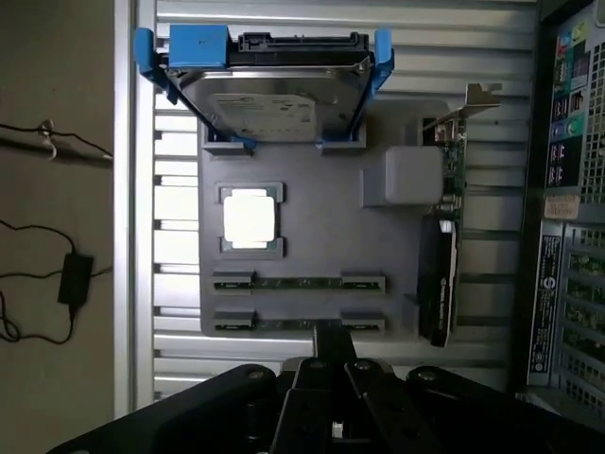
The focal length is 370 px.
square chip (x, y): x=250, y=218
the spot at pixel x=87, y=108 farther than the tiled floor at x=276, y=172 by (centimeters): Not in this picture.
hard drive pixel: x=274, y=104
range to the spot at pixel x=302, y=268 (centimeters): 33
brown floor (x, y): x=56, y=379
